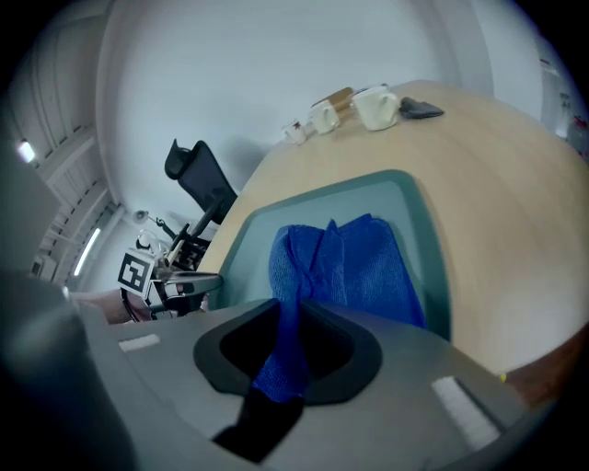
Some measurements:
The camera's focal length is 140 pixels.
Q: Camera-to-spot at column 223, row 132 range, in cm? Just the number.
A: 83.1
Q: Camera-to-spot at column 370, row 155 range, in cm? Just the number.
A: 22.2
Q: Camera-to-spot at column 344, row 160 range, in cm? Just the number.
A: 26.2
